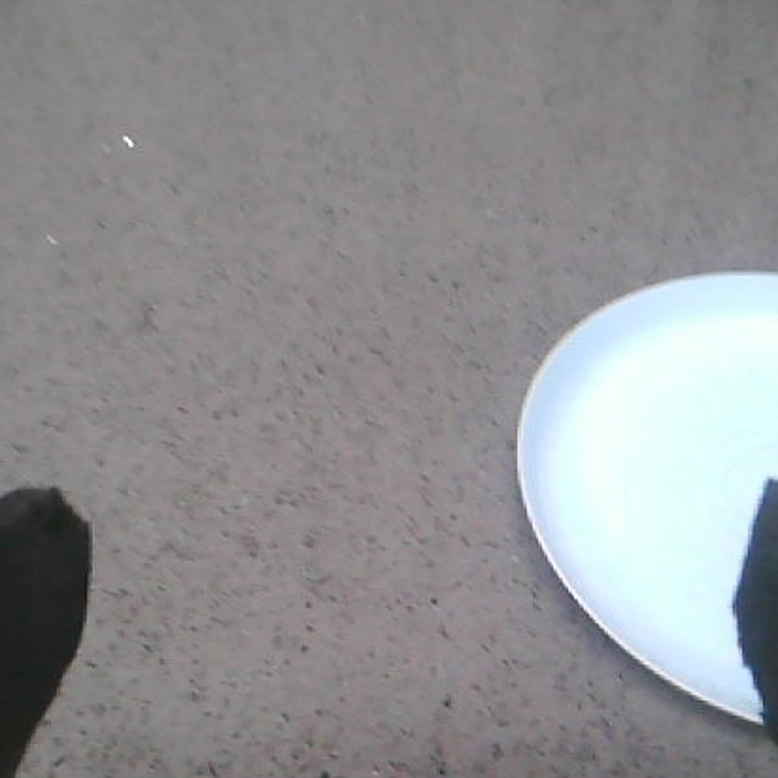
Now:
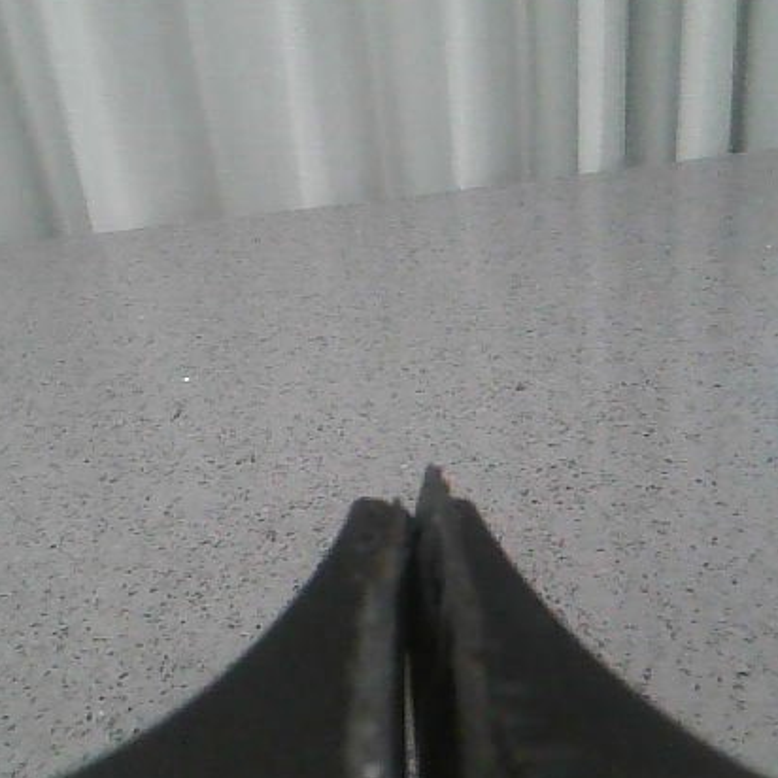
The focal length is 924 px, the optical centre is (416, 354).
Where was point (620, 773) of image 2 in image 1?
on the gripper
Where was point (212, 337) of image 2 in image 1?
[194, 195]
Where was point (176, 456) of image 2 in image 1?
[141, 399]
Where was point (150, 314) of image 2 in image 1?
[117, 146]
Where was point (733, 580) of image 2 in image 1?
out of view
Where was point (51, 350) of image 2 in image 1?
out of view
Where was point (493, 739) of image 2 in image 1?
on the gripper
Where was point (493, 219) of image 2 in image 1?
[559, 29]
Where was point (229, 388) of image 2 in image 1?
[211, 288]
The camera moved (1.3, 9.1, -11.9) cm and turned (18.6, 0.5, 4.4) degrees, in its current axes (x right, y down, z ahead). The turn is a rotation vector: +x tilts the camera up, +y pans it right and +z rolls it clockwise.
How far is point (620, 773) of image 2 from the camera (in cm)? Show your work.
Match in image 1: it moves with the camera, so can't triangulate
Estimated depth: about 6.4 cm
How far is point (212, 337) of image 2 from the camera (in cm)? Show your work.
Match in image 1: (194, 195)
Lens distortion: small
Without the rotation = (194, 195) rotated by (-18.6, -0.5, -4.4) degrees = (185, 515)
Parallax in y = 515 - 337 = 178 px
Pixels from centre = 515 - 354 = 161 px
Depth = (focal length * move down - pixels from centre * move ahead) / parallax = (924 * 9.1 - 161 * (-11.9)) / 178 = (8408.4 - (-1915.9)) / 178 = 10324.3 / 178 = 58.0 cm
